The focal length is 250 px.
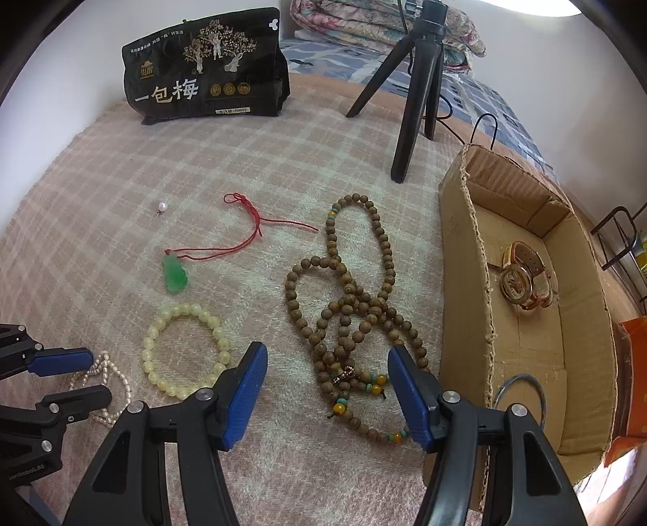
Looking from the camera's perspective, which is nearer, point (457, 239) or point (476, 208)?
point (457, 239)

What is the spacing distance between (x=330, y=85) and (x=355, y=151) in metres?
0.209

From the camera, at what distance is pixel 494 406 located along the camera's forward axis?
0.122 meters

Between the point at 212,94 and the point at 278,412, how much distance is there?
0.336m

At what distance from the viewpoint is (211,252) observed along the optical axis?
0.160 metres

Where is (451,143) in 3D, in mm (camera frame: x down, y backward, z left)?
(-196, -280, -180)

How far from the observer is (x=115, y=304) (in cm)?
13.2

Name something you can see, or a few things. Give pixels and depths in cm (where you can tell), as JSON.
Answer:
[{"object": "wristwatch", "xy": [524, 281], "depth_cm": 14.7}, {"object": "plaid blanket", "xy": [121, 211], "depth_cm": 16.8}, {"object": "wooden bead mala", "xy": [348, 308], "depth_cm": 14.5}, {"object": "metal bangle", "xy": [522, 395]}]

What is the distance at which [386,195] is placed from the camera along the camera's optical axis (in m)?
0.205

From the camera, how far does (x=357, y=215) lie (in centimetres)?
18.9

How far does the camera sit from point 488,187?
195mm

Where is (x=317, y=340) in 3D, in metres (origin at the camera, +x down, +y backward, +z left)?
(0.033, -0.135, 0.004)

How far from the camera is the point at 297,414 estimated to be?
122 millimetres

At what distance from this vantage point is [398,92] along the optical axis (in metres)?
0.389

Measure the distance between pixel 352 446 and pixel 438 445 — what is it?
0.072 meters

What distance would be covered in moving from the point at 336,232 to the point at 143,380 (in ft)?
0.554

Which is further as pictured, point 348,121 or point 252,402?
point 348,121

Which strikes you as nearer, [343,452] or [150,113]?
[343,452]
